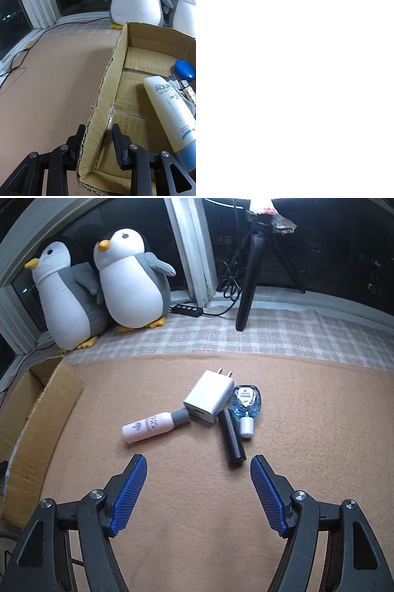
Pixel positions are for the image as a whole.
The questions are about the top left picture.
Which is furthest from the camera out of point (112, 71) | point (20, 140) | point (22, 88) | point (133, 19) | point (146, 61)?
point (133, 19)

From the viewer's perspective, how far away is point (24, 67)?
0.251 metres

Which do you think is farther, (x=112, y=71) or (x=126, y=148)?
(x=112, y=71)

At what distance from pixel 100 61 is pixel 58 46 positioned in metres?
0.154

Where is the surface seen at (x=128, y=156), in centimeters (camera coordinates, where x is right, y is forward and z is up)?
(2.4, 7.0, -4.5)

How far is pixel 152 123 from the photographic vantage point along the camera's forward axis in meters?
0.125

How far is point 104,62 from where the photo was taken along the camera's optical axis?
7.97 inches

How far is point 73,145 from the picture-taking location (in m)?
0.079

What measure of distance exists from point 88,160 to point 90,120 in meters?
0.037

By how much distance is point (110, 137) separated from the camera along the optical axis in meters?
0.125

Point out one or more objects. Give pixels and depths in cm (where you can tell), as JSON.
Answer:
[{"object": "blue lid", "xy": [185, 70], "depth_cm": 14.0}, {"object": "cardboard box", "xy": [101, 92], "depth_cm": 9.2}, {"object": "patterned lighter", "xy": [194, 102]}, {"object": "white sunscreen tube", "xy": [175, 116], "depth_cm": 9.6}]

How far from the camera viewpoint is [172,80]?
0.141 m

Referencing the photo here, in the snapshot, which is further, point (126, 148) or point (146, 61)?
point (146, 61)

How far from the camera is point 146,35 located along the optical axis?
0.181m

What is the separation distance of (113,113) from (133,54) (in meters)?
0.135

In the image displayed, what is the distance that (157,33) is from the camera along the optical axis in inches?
6.57

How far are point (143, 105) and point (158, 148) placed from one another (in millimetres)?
65

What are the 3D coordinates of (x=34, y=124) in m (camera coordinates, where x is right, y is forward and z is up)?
(-0.109, 0.155, -0.044)
